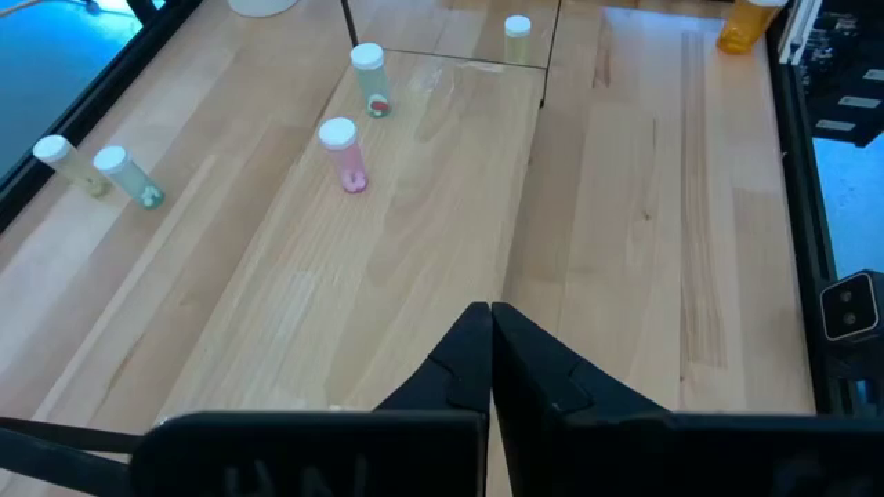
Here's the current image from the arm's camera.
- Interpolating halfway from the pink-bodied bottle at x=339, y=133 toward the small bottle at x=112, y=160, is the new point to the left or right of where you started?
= left
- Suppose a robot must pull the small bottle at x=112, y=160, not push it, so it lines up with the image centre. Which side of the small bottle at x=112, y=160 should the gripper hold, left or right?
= right
